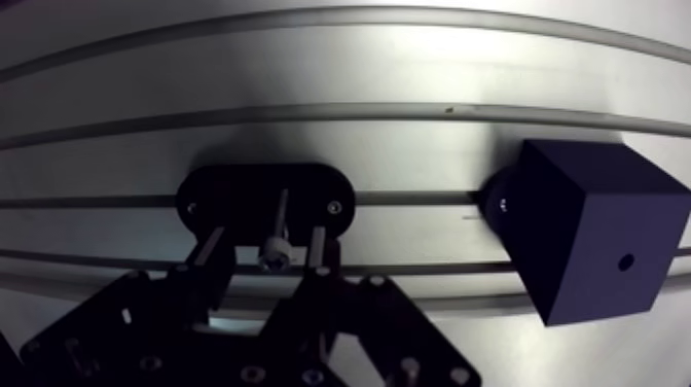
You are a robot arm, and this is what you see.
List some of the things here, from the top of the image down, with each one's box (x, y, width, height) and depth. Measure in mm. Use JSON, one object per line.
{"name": "dark blue box", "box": [500, 140, 191, 185], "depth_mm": 145}
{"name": "black oval plate", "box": [176, 164, 179, 82], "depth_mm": 210}
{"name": "metal bolt", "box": [259, 251, 32, 22], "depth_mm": 177}
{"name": "metal bolt", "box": [139, 356, 23, 16], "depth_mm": 81}

